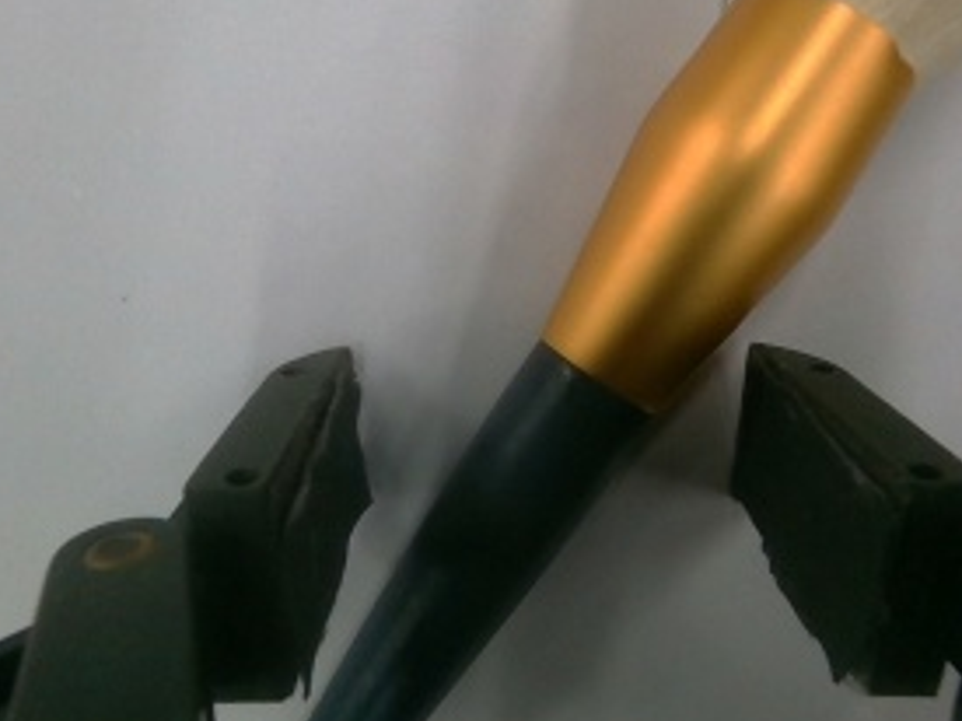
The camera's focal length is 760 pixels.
* **the gold ferrule measured width:** 0.02 m.
* **length (the gold ferrule):** 0.04 m.
